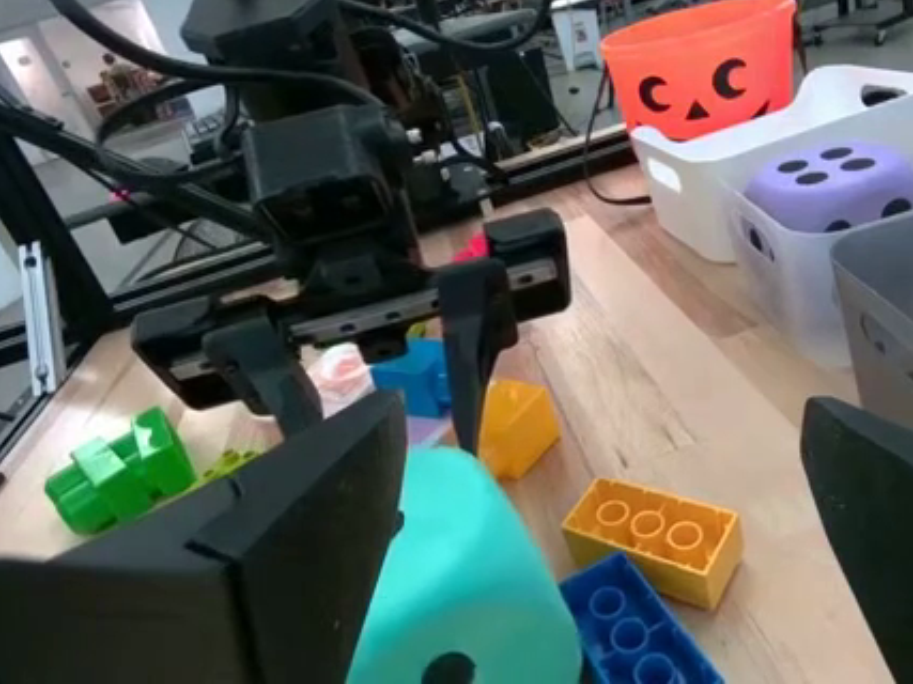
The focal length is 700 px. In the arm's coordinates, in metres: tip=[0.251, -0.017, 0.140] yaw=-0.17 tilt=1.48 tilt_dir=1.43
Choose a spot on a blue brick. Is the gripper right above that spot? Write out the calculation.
Blue brick: pixel (638, 642)
Where the gripper would land: below the image
Gap right in the image ~ -0.013 m
Gap up in the image ~ 0.070 m
Image right, in the arm's axes = (cos(yaw), sin(yaw)) = (cos(-0.17), sin(-0.17)) = (0.986, -0.169)
Image up, in the arm's axes = (-sin(yaw), cos(yaw)) = (0.169, 0.986)
Move = gap right * image right + gap up * image up = -0.013 * (0.986, -0.169) + 0.070 * (0.169, 0.986) = (-0.001, 0.071) m
New position = tip + move = (0.251, -0.017) + (-0.001, 0.071) = (0.250, 0.054) m
Length of the move = sqrt((-0.001)**2 + 0.071**2) = 0.071 m
Lined up (within 0.02 m)? 0.071 >= 0.02, so no
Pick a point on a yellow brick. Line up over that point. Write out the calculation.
Yellow brick: pixel (676, 533)
Where the gripper would land: below the image
Gap right in the image ~ 0.007 m
Gap up in the image ~ 0.113 m
Image right, in the arm's axes = (cos(yaw), sin(yaw)) = (cos(-0.17), sin(-0.17)) = (0.986, -0.169)
Image up, in the arm's axes = (-sin(yaw), cos(yaw)) = (0.169, 0.986)
Move = gap right * image right + gap up * image up = 0.007 * (0.986, -0.169) + 0.113 * (0.169, 0.986) = (0.026, 0.110) m
New position = tip + move = (0.251, -0.017) + (0.026, 0.110) = (0.277, 0.093) m
Length of the move = sqrt(0.026**2 + 0.110**2) = 0.113 m
Lined up to begin with (within 0.02 m)? 0.113 >= 0.02, so no
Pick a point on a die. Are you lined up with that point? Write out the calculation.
Die: pixel (843, 184)
Where the gripper would land: below the image
Gap right in the image ~ 0.131 m
Gap up in the image ~ 0.264 m
Image right, in the arm's axes = (cos(yaw), sin(yaw)) = (cos(-0.17), sin(-0.17)) = (0.986, -0.169)
Image up, in the arm's axes = (-sin(yaw), cos(yaw)) = (0.169, 0.986)
Move = gap right * image right + gap up * image up = 0.131 * (0.986, -0.169) + 0.264 * (0.169, 0.986) = (0.174, 0.238) m
New position = tip + move = (0.251, -0.017) + (0.174, 0.238) = (0.425, 0.221) m
Length of the move = sqrt(0.174**2 + 0.238**2) = 0.295 m
Lined up (within 0.02 m)? 0.295 >= 0.02, so no
